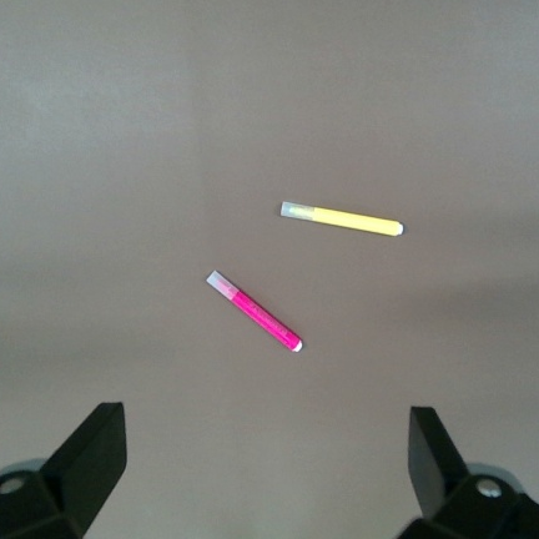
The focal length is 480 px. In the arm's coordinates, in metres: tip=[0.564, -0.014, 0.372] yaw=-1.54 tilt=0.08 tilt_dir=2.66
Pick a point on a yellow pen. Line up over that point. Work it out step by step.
Yellow pen: pixel (342, 220)
Going straight down, the gripper lands at: (304, 233)
Gap right in the image ≈ 0.040 m
Gap up in the image ≈ 0.015 m
Image right, in the arm's axes = (cos(yaw), sin(yaw)) = (cos(-1.54), sin(-1.54)) = (0.031, -1.000)
Image up, in the arm's axes = (-sin(yaw), cos(yaw)) = (1.000, 0.031)
Move = gap right × image right + gap up × image up = 0.040 × (0.031, -1.000) + 0.015 × (1.000, 0.031) = (0.016, -0.040) m
New position = tip + move = (0.564, -0.014) + (0.016, -0.040) = (0.580, -0.054) m
Distance to move = √(0.016² + (-0.040)²) = 0.043 m
Lined up before the move (within 0.02 m)? 0.043 ≥ 0.02, so no
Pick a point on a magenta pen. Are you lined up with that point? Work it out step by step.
Magenta pen: pixel (255, 312)
Going straight down, the gripper lands at: (304, 233)
Gap right in the image ≈ -0.058 m
Gap up in the image ≈ -0.089 m
Image right, in the arm's axes = (cos(yaw), sin(yaw)) = (cos(-1.54), sin(-1.54)) = (0.031, -1.000)
Image up, in the arm's axes = (-sin(yaw), cos(yaw)) = (1.000, 0.031)
Move = gap right × image right + gap up × image up = -0.058 × (0.031, -1.000) + (-0.089) × (1.000, 0.031) = (-0.091, 0.055) m
New position = tip + move = (0.564, -0.014) + (-0.091, 0.055) = (0.473, 0.041) m
Distance to move = √((-0.091)² + 0.055²) = 0.106 m
Lined up (within 0.02 m)? 0.106 ≥ 0.02, so no
